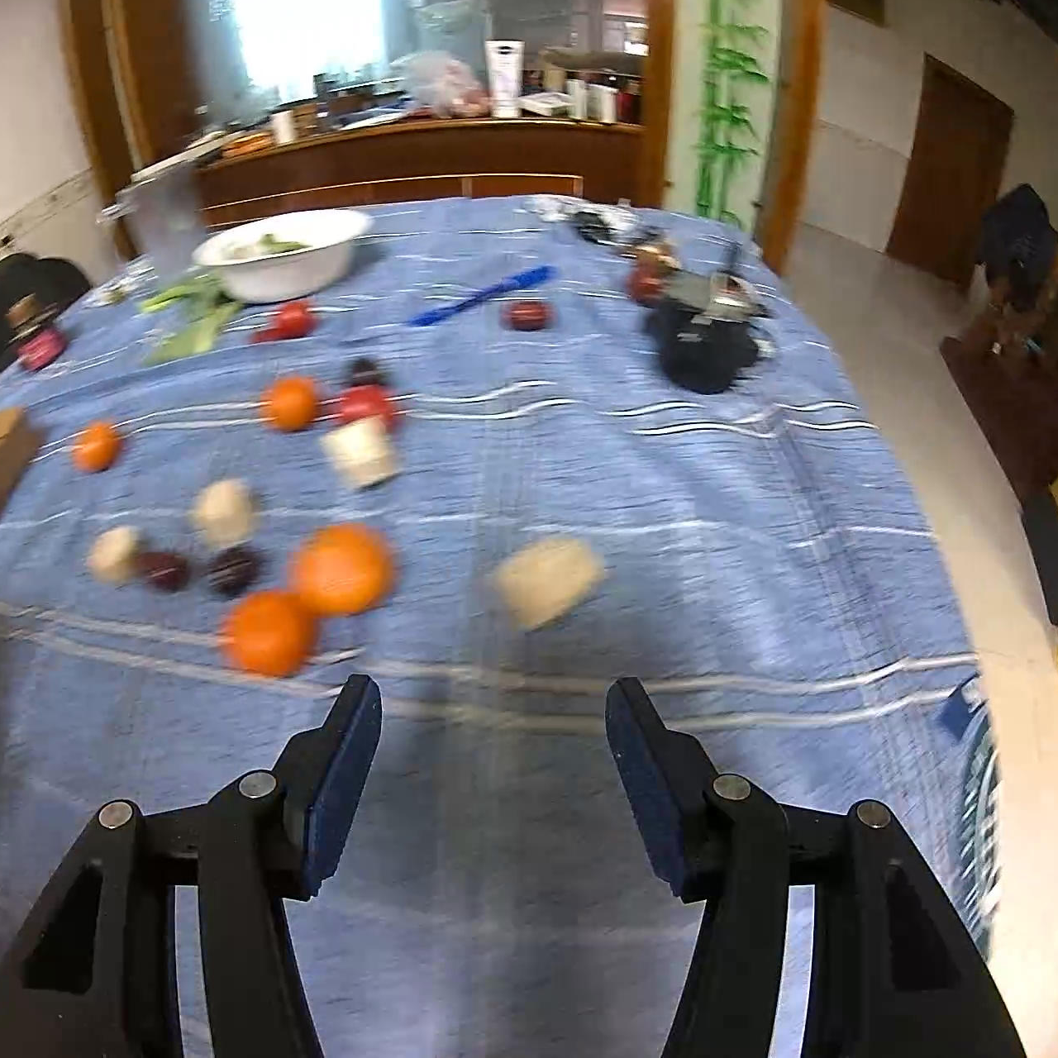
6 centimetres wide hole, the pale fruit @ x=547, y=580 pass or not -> Yes
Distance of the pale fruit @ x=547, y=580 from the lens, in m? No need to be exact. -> 0.17 metres
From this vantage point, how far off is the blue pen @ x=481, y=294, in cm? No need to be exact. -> 34 centimetres
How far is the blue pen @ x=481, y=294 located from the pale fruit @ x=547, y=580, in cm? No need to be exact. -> 26 centimetres
